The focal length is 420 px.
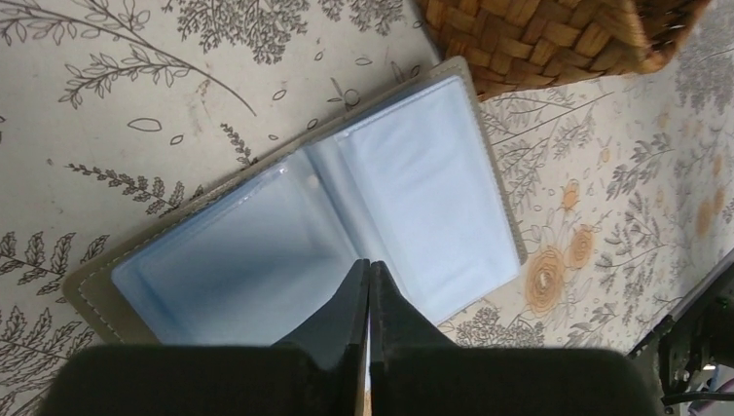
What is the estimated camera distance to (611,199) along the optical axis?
28.6cm

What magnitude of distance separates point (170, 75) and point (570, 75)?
13.6 centimetres

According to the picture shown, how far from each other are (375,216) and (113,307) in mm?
86

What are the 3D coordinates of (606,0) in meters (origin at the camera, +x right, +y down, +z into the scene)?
(0.073, -0.063, 0.125)

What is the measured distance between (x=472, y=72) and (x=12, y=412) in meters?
0.191

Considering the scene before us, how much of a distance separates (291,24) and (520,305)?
7.45 inches

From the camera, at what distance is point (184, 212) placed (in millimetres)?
132

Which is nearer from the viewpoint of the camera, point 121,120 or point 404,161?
point 121,120

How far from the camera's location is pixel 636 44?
0.424 ft

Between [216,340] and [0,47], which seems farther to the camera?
[216,340]

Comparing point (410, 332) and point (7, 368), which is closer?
point (410, 332)

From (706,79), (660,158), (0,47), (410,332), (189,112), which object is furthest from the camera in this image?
(706,79)

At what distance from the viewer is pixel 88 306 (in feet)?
0.393

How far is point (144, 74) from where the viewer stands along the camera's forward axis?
12.2 cm

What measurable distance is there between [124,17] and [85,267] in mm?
71

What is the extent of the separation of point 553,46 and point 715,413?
56.3cm

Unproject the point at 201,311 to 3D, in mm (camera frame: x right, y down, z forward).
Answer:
(-50, 31, 127)

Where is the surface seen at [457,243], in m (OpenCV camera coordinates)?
(0.036, 0.014, 0.166)

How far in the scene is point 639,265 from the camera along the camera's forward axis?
32.1cm

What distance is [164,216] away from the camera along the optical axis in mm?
129

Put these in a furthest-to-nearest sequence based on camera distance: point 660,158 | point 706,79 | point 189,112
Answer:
1. point 706,79
2. point 660,158
3. point 189,112

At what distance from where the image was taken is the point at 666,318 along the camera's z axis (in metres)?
0.366

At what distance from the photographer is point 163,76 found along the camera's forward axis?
0.125 m
